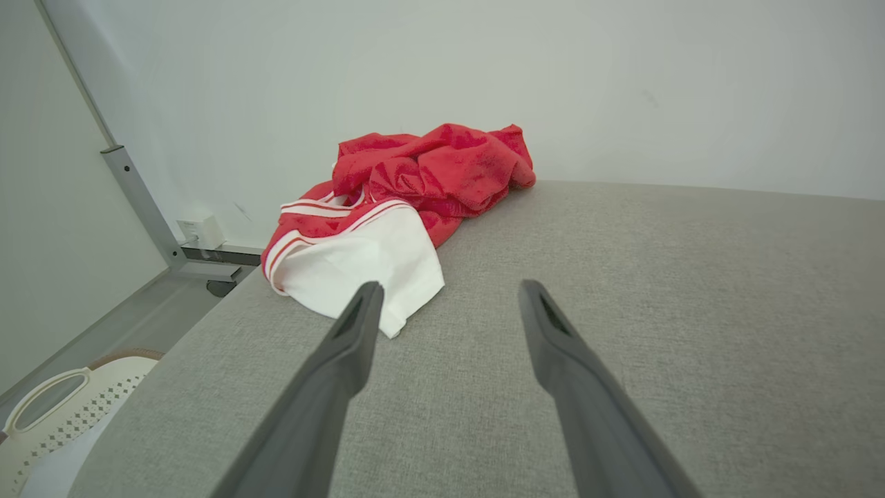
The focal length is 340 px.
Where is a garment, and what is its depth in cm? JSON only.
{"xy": [364, 227], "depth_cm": 27.3}
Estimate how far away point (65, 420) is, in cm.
49.2
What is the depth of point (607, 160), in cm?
58.7
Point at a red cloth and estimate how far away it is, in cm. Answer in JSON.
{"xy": [450, 170], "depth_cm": 30.6}
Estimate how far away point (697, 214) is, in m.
0.324
